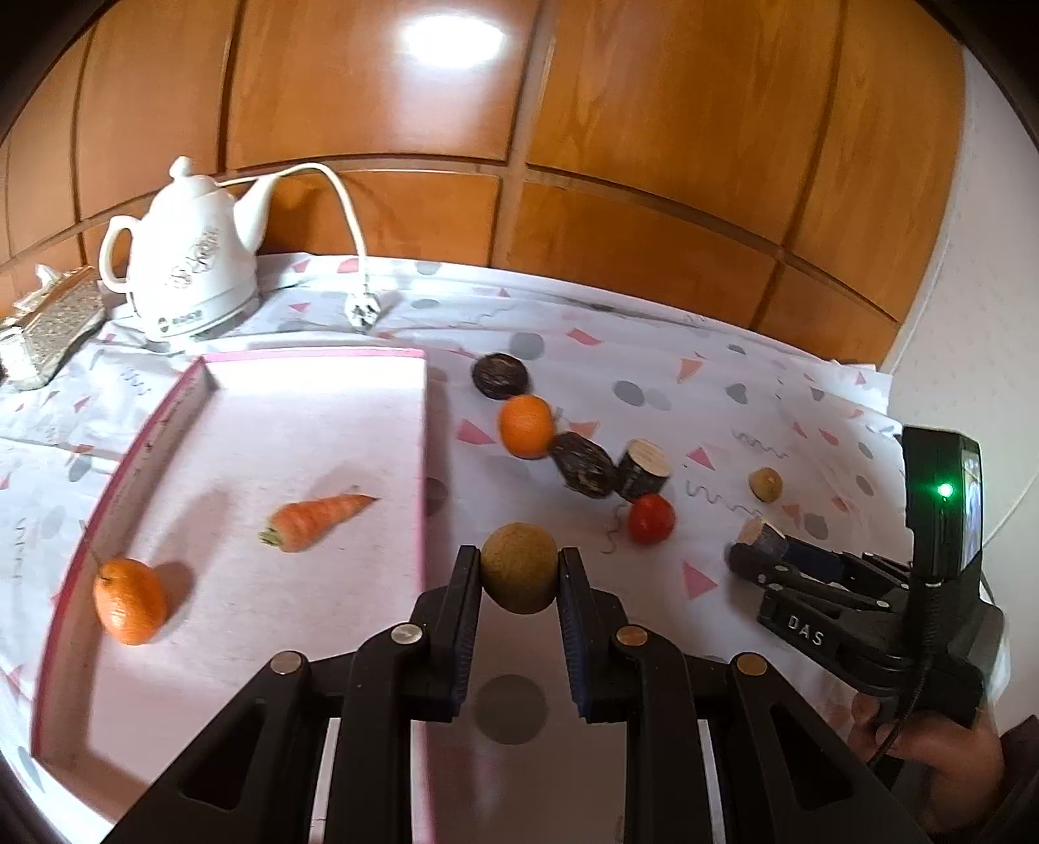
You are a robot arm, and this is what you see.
Operator: what depth is the red tomato at
Answer in centimeters.
Robot: 21.4
Operator: Could a parallel gripper set to 6 cm close around the orange at (525, 420)? Return a boolean.
Robot: true
Operator: Camera-wise, the dark oval fruit at (499, 376) or the carrot, which is closer?
Robot: carrot
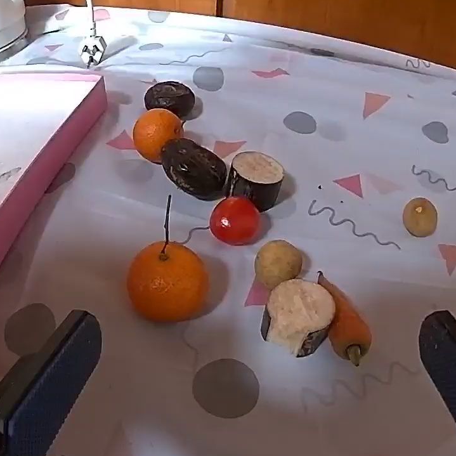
Operator: what depth is the patterned cloth at
Answer in centimeters.
Robot: 14.0
Operator: Camera-wise, the red tomato or the small carrot, which is closer?
Robot: small carrot
